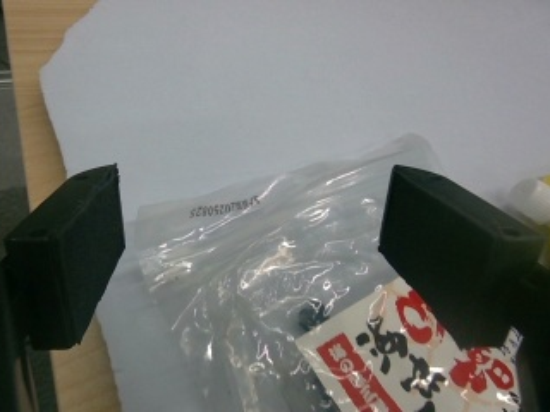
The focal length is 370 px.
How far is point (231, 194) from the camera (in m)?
0.198
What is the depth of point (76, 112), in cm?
21.0
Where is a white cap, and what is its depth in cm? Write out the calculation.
Pixel: (538, 201)
Endpoints: (528, 215), (548, 185)
Apparent size = √((548 − 528)² + (215 − 185)²) = 36 px
Real size ≈ 2.0 cm
Depth = focal length × real size ÷ apparent size = 370 × 2.0 ÷ 36 = 20.6 cm
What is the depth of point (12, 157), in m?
1.013
